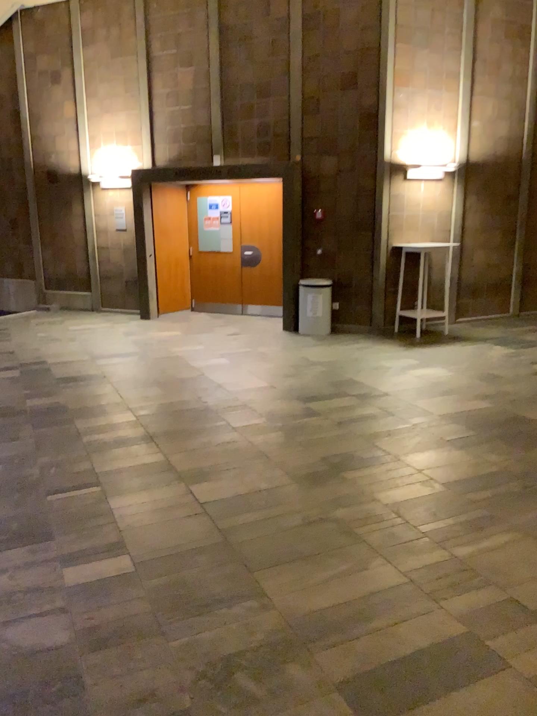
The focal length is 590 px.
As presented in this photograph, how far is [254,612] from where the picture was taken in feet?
7.73

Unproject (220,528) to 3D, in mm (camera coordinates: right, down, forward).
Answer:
(-235, 903, 3008)

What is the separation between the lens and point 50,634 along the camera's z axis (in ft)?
7.34

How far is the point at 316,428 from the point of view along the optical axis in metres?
4.42

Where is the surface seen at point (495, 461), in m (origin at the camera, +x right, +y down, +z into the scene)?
(1.45, 0.71, 3.79)

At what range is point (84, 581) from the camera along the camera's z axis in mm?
2566

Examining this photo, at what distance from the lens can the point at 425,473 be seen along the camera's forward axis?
11.9ft

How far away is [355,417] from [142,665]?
9.36ft

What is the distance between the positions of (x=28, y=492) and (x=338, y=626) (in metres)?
2.02

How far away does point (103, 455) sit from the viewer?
155 inches

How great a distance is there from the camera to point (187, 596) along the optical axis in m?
2.47

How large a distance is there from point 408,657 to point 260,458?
1.90 m

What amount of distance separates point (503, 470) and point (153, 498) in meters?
2.12

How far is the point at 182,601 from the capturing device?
7.97 ft

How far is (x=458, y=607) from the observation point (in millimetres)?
2375

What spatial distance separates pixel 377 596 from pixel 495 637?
1.53 ft

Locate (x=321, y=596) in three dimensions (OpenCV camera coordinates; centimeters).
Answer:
(22, 102, 246)
